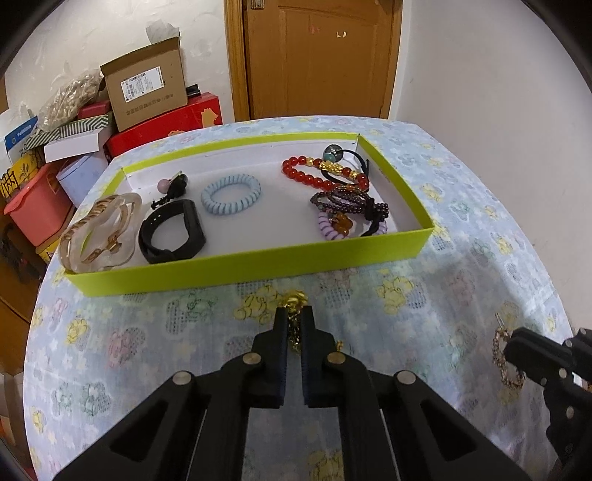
[request] Looking at this photo, what's the depth of point 448,184, in centimetres? Leave out the unit.
[reply] 22.4
[request] If you measured from the camera, how much farther would point 431,91 be than point 313,365, in centimetres? Leave out the unit.
[reply] 74.8
[request] Which is closer: point 378,194, point 313,355?
[reply] point 313,355
[request] Point 247,248 vs point 271,331, which is nearer the lens?
[reply] point 271,331
